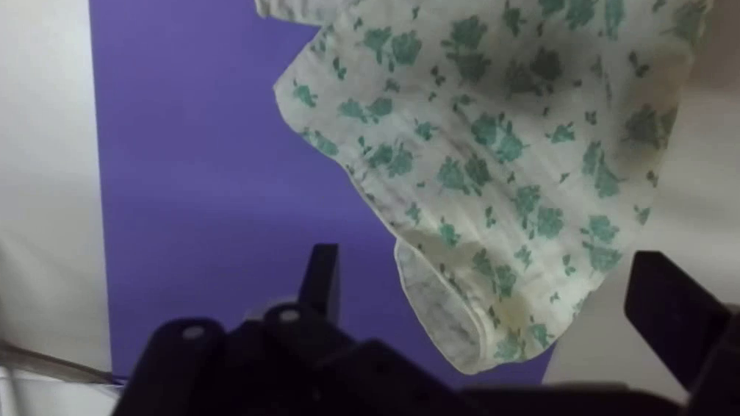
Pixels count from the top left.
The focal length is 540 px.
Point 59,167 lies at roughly 11 in from the camera.
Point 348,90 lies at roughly 9 in from the camera.
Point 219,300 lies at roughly 12 in from the camera.
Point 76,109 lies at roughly 10 in from the camera.
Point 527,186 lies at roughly 10 in from the camera.
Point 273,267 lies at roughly 12 in from the camera.
